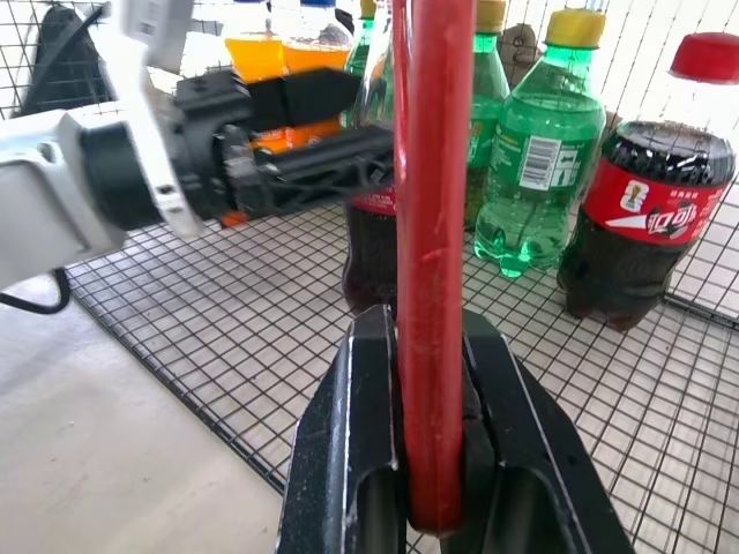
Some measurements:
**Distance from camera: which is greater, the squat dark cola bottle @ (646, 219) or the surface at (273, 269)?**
The surface at (273, 269).

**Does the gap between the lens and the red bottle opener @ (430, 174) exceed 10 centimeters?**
No.

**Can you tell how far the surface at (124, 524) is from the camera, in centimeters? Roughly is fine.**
Approximately 18 centimeters.

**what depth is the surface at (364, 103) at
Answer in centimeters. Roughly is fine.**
Approximately 20 centimeters.

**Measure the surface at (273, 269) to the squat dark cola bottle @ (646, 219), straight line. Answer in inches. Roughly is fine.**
Approximately 9 inches.

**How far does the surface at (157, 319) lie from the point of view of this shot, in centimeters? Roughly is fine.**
Approximately 27 centimeters.

